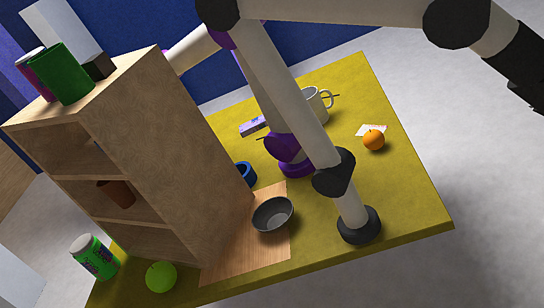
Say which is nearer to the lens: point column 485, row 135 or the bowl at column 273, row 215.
the bowl at column 273, row 215

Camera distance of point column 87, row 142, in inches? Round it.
Depth: 45 inches.

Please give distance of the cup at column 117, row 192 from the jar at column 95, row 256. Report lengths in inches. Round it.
My estimate is 9 inches.

